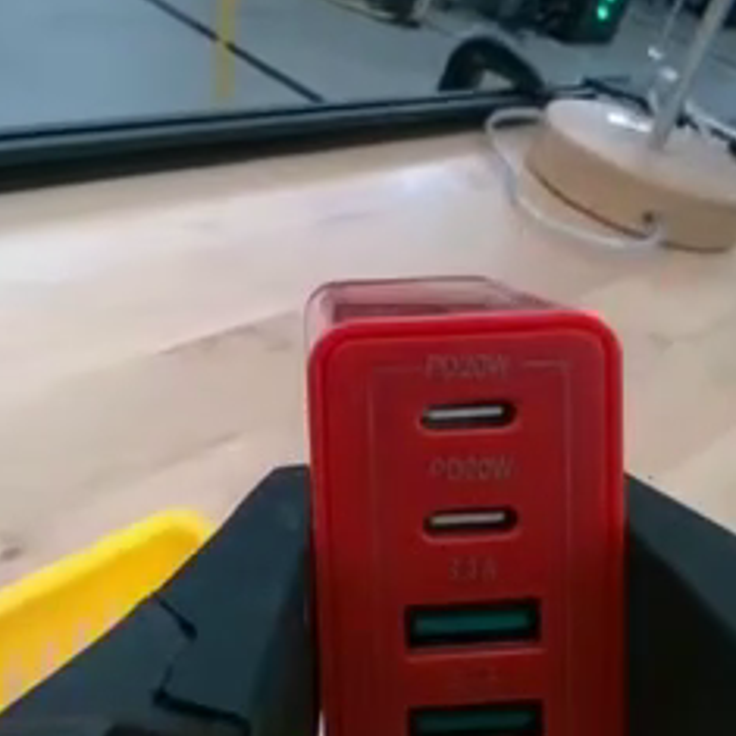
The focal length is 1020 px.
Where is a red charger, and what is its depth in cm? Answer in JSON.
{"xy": [471, 549], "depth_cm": 8.7}
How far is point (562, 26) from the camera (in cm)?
503.3
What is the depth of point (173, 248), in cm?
40.8
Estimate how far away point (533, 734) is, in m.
0.089
